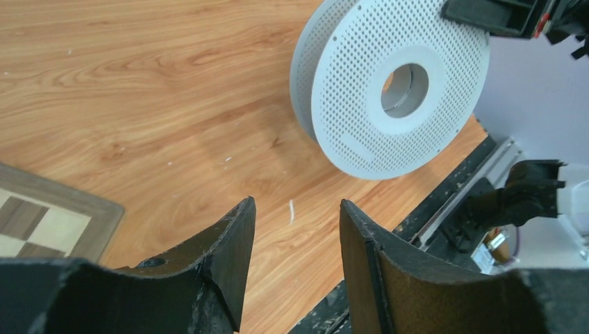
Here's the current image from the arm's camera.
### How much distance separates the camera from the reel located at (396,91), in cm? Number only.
32.6

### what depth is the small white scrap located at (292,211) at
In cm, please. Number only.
39.6

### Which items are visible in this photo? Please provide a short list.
Wooden tabletop, perforated white reel, chequered board, black gripper fingers

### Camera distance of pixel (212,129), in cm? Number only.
39.0

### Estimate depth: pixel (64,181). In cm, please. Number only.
29.7

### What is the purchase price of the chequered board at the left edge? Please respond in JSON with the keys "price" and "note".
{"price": null, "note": "The price cannot be determined from the photo."}

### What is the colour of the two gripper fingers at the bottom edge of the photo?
The two gripper fingers are black.

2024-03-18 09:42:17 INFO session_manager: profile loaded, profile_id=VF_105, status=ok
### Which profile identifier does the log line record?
The log line records the profile identifier VF_105.

